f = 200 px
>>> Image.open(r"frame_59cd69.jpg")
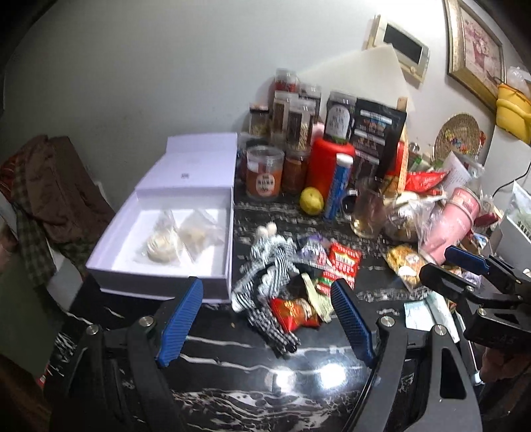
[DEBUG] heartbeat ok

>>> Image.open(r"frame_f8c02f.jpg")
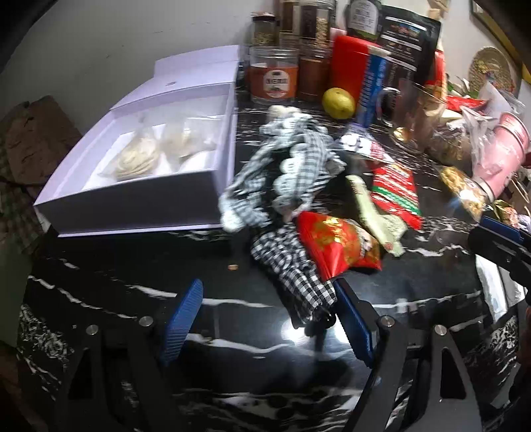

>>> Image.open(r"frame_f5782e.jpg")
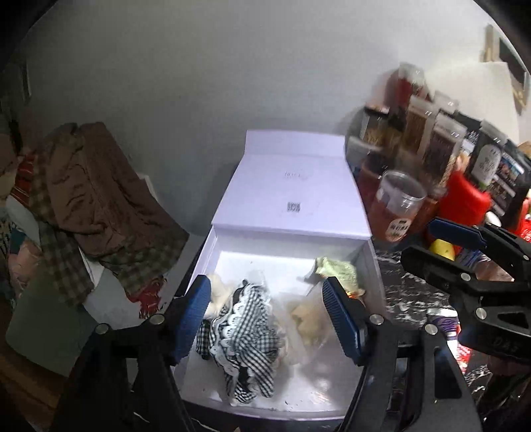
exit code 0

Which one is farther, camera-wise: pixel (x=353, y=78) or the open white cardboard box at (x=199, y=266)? Pixel (x=353, y=78).
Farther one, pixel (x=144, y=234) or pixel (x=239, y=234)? Pixel (x=144, y=234).
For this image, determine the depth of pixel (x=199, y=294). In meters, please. Approx. 0.097 m.
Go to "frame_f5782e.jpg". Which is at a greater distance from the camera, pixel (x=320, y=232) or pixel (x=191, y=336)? Pixel (x=320, y=232).
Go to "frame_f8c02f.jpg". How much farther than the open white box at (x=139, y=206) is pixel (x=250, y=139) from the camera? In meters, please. Approx. 0.109 m.
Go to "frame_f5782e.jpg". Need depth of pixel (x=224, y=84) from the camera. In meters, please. Approx. 0.401 m.
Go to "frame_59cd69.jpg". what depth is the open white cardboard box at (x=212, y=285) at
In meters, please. Approx. 0.242 m.
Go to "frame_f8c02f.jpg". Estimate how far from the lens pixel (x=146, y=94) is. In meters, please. Approx. 0.246 m.
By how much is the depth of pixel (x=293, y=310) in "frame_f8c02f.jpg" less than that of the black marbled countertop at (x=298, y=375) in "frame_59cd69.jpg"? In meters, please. 0.065 m.
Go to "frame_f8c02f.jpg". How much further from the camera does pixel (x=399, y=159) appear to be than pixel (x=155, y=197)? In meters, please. Approx. 0.107 m.
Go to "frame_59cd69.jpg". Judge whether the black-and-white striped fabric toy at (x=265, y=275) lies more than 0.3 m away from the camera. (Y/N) N.
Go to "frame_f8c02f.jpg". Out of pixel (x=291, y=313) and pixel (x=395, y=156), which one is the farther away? Pixel (x=395, y=156).
